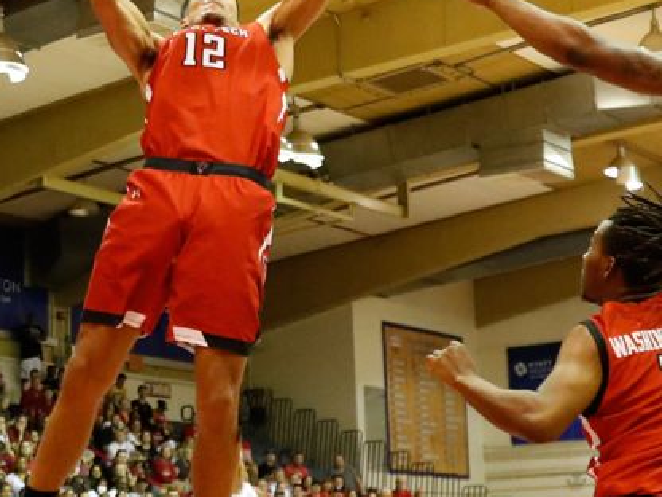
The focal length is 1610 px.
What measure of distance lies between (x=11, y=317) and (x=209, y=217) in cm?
2307

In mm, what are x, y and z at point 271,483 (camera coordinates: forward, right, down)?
(26077, -964, 3803)

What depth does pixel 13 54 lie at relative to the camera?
1481 cm

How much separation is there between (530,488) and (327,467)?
5.65 meters

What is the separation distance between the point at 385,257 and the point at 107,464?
878 centimetres

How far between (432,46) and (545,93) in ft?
12.6

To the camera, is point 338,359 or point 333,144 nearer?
point 333,144

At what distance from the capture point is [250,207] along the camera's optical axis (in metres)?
4.80

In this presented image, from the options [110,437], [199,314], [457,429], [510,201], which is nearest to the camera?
[199,314]

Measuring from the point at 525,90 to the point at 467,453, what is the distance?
14025mm

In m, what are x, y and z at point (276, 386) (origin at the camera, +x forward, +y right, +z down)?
(32.74, -1.12, 2.79)

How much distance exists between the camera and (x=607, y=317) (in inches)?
169

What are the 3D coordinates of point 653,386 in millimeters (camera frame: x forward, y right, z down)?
(4240, 809, 353)

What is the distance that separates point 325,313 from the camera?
32108 mm

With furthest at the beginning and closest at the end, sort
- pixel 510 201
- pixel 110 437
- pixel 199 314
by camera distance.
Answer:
1. pixel 510 201
2. pixel 110 437
3. pixel 199 314

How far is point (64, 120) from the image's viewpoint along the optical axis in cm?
2117

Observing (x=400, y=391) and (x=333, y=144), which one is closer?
(x=333, y=144)

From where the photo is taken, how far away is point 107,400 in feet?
81.5

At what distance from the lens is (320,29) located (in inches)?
779

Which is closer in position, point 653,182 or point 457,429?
point 653,182

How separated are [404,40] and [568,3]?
79.0 inches

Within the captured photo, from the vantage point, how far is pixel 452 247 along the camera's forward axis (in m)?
29.4

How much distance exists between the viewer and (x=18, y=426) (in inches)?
899
